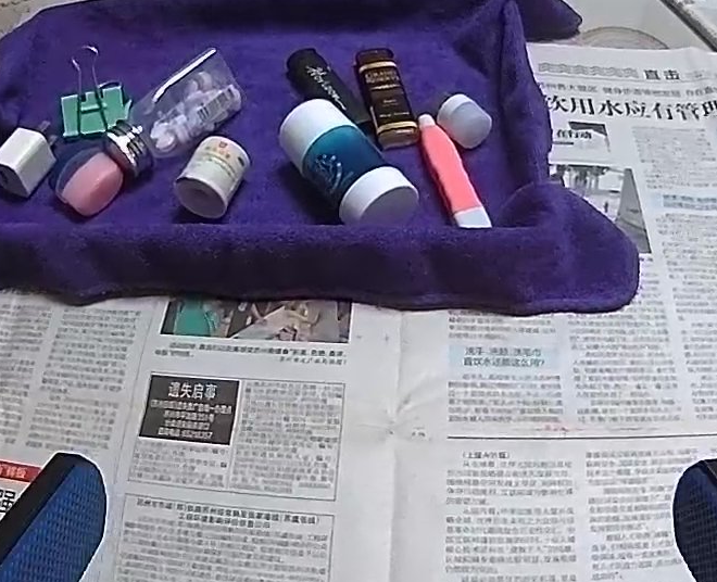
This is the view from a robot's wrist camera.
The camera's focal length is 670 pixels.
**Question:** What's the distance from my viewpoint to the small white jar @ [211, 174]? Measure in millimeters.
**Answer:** 315 millimeters

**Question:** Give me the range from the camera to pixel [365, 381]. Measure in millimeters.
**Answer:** 285 millimeters

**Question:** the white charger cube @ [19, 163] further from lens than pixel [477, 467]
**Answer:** Yes

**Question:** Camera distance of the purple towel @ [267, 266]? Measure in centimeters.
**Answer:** 29.3 centimeters

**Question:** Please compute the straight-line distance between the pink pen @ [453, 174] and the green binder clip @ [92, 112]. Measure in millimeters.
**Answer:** 219 millimeters

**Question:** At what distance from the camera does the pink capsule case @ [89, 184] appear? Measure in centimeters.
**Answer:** 33.2 centimeters

